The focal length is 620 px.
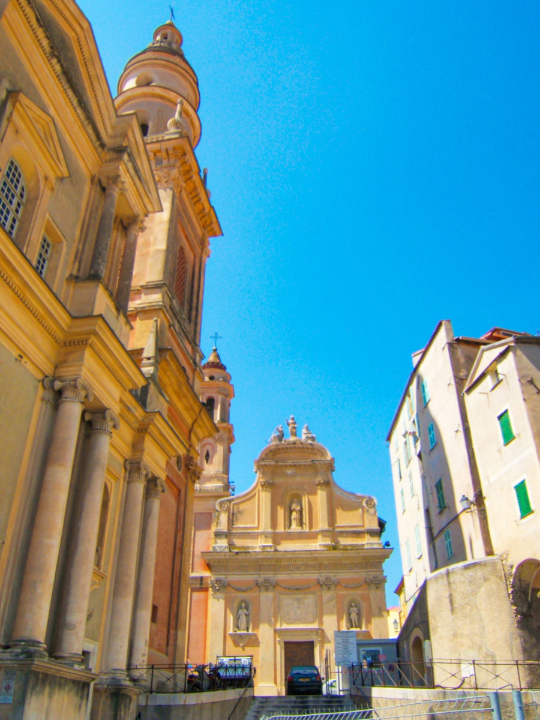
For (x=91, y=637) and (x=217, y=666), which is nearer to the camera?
(x=91, y=637)

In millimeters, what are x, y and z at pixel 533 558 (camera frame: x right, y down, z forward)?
(7309, 5496, 17297)

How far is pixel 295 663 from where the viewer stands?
34094 mm

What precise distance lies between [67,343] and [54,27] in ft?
25.5

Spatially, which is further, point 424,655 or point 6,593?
point 424,655

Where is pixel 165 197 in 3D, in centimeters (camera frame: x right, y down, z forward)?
(-406, -635, 2434)

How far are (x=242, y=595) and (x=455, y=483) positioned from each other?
17.8 m

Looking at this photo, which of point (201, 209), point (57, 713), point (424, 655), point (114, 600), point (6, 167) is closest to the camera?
point (57, 713)

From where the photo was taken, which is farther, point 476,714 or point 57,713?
point 476,714

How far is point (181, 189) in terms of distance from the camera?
2547 centimetres

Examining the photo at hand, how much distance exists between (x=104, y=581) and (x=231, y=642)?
75.2 ft

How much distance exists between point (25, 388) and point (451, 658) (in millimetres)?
15011

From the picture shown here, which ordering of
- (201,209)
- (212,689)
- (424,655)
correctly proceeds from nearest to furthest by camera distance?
(212,689), (424,655), (201,209)

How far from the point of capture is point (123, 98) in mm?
28938

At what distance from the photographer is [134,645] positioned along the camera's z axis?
15.3m

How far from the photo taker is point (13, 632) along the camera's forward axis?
1017 centimetres

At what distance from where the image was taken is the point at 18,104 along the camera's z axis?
12.0 m

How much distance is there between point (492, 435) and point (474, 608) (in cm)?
544

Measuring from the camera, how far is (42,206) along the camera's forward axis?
13.1m

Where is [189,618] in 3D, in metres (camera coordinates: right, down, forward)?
(-4.71, 15.12, 36.44)

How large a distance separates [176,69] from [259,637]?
1181 inches

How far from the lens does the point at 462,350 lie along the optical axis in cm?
2470

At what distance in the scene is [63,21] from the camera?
14.8 m
